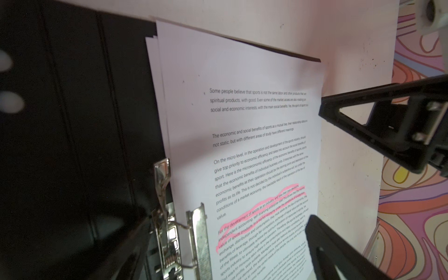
1. You're trying to reach the metal spine clip at (x=169, y=230). Move left or right?
A. left
B. right
A
2. how much further does the gripper need to advance to be level with the metal spine clip at (x=169, y=230)
Give it in centimeters.
0.9 cm
3. In image space from the wrist cam, does the gripper go up or down toward the metal spine clip at (x=169, y=230)?
A. down
B. up
A
